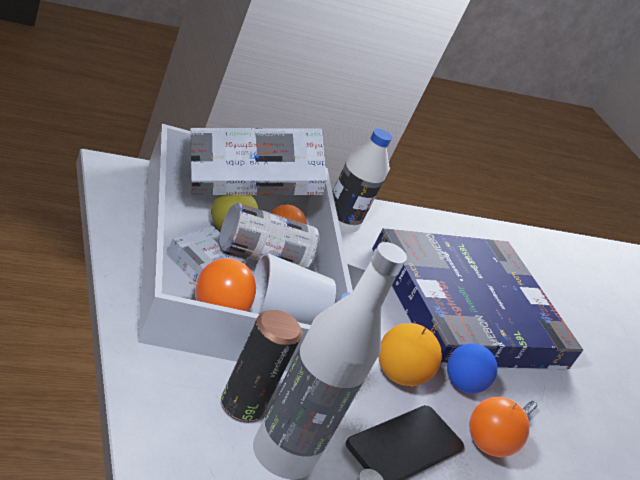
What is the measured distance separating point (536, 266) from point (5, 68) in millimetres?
2278

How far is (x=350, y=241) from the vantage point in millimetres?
1461

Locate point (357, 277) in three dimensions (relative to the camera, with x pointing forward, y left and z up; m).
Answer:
(1.379, -0.055, -0.055)

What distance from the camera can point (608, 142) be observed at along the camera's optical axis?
483.2 centimetres

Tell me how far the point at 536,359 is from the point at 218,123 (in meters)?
1.19

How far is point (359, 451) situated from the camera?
3.627ft

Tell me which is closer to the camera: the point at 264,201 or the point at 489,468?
the point at 489,468

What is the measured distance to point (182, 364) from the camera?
3.674ft

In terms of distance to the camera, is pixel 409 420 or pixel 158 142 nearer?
pixel 409 420

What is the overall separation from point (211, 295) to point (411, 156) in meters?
2.81

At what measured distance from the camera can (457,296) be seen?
1374mm

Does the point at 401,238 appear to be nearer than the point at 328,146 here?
Yes

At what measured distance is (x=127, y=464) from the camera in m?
0.98

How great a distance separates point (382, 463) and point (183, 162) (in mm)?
559

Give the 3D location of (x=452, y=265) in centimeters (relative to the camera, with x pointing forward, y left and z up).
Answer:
(143.5, -20.1, -3.9)

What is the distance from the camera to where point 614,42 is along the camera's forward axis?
487.7cm

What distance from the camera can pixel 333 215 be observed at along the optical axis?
1.36m

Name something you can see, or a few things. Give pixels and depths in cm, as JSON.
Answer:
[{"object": "cup", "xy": [291, 289], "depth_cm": 118.1}, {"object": "ball", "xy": [472, 368], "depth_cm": 123.6}]
